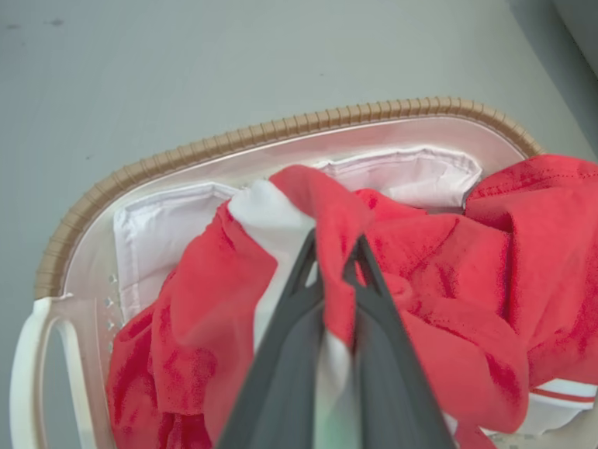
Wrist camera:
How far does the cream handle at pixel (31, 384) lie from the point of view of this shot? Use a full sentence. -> From where the picture was taken, the cream handle at pixel (31, 384) is about 6.1 inches away.
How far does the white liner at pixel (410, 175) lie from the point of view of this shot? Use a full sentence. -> From where the picture was taken, the white liner at pixel (410, 175) is about 11.1 inches away.
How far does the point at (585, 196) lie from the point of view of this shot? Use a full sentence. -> From where the picture was taken, the point at (585, 196) is about 7.4 inches away.
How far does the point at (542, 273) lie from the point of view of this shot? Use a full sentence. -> From where the picture was taken, the point at (542, 273) is about 7.1 inches away.
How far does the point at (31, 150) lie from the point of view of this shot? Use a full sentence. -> From where the picture was taken, the point at (31, 150) is about 13.8 inches away.
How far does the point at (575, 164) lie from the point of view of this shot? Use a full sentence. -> From where the picture was taken, the point at (575, 164) is about 8.3 inches away.
